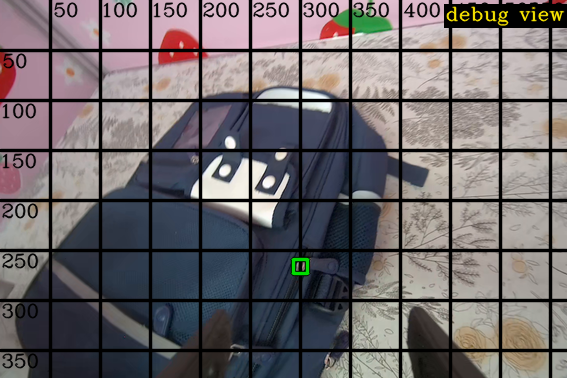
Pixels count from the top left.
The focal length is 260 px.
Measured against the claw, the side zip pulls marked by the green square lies left.
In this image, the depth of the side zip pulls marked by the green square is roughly 22.7 cm.
